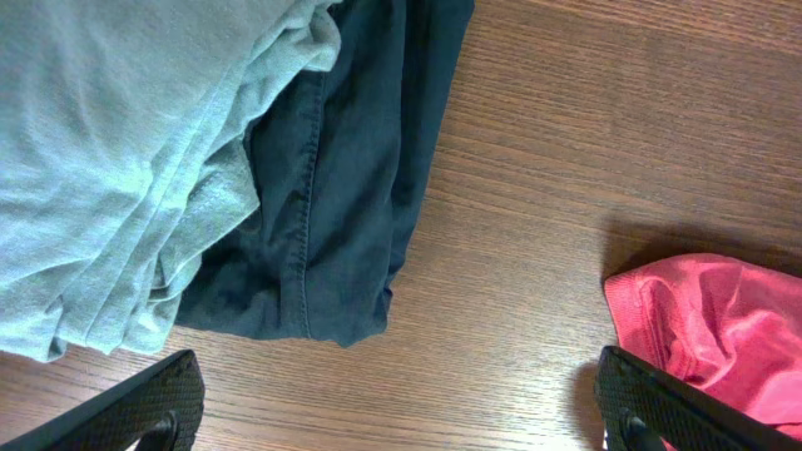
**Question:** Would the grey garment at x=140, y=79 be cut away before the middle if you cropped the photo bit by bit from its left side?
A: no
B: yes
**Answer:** B

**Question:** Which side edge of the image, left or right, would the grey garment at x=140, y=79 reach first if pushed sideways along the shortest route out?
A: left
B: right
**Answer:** A

